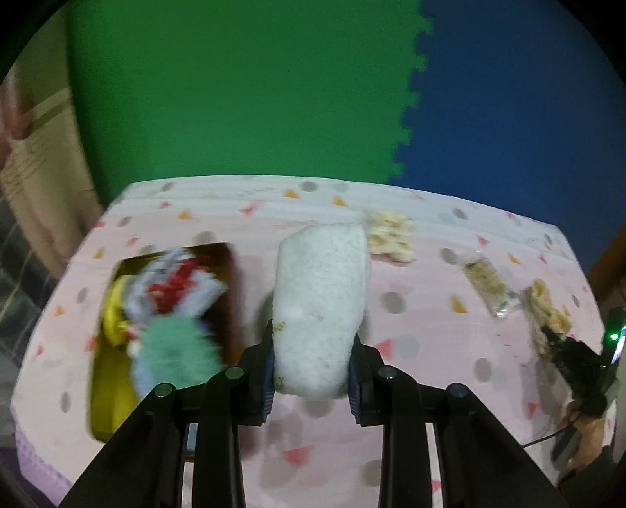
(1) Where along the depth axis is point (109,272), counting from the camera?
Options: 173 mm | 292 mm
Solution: 292 mm
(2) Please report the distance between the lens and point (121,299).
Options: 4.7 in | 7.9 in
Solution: 7.9 in
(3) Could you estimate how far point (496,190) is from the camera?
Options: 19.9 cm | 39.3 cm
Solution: 39.3 cm
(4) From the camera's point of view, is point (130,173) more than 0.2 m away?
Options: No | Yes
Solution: Yes
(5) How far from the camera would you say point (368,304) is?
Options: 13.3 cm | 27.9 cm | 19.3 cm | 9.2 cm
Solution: 27.9 cm
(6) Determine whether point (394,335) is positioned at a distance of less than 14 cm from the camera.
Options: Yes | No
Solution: No
